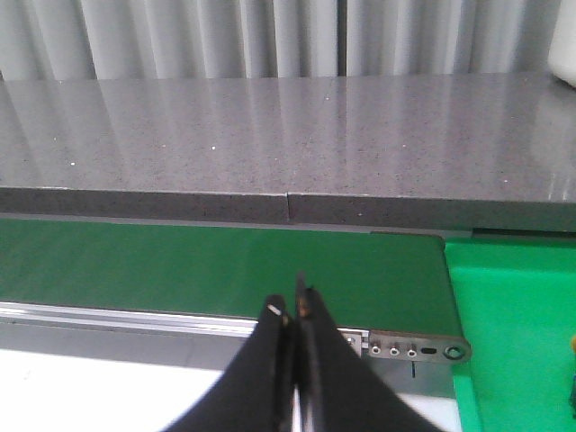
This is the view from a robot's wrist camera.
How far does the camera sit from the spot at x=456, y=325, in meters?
Somewhere near 0.376 meters.

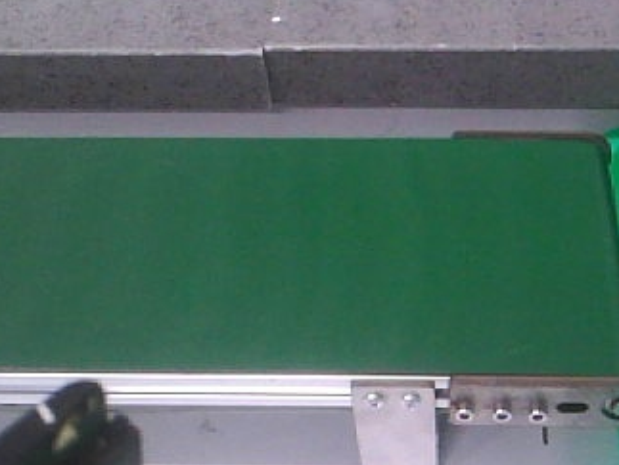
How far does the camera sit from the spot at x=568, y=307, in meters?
Somewhere near 0.390 meters.

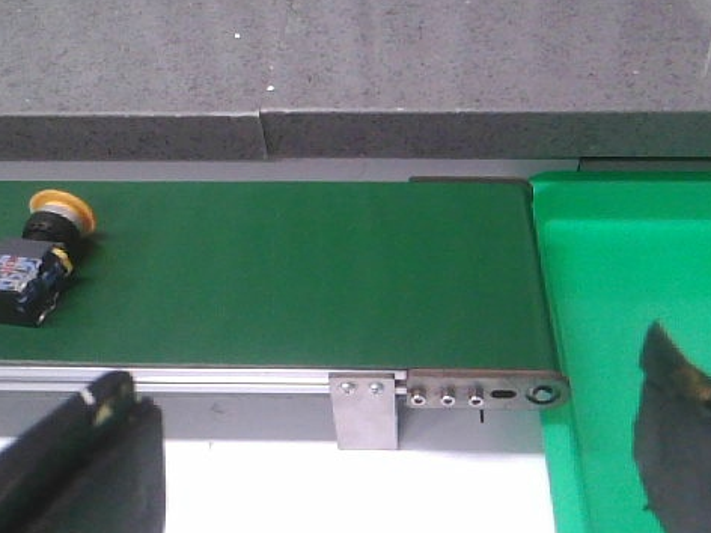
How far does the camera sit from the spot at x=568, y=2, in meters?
Somewhere near 0.594 meters.

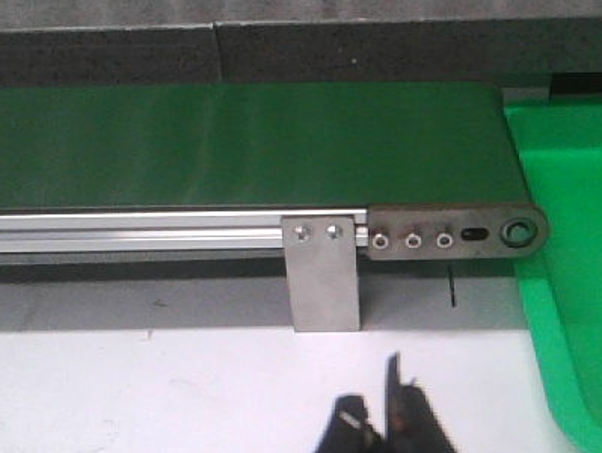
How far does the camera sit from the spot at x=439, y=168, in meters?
Somewhere near 0.355 meters.

